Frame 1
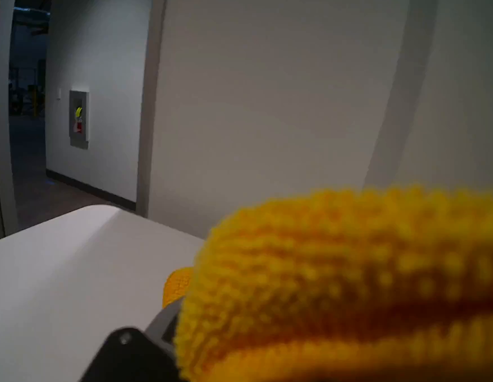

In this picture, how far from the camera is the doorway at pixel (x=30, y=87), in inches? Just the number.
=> 129.9
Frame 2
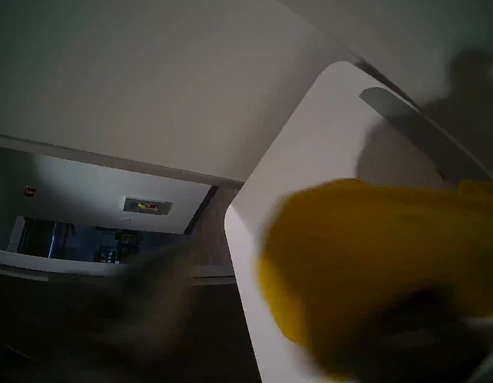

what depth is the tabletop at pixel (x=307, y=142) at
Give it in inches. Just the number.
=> 15.6
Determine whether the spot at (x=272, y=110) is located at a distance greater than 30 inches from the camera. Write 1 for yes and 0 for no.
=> 0
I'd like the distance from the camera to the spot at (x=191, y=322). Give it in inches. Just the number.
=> 47.2
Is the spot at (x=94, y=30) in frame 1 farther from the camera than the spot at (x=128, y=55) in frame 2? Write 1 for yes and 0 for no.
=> 1
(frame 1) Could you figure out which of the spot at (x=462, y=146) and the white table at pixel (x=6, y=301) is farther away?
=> spot at (x=462, y=146)
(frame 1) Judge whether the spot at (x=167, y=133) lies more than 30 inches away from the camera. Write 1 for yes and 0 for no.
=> 0
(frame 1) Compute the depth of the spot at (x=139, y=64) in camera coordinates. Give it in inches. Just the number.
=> 91.2
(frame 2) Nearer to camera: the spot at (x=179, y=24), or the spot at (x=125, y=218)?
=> spot at (x=179, y=24)
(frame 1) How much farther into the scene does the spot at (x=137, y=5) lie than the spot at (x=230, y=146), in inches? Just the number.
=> 65.8
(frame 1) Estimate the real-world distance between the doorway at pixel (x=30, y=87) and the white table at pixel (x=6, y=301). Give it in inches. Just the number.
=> 172.1
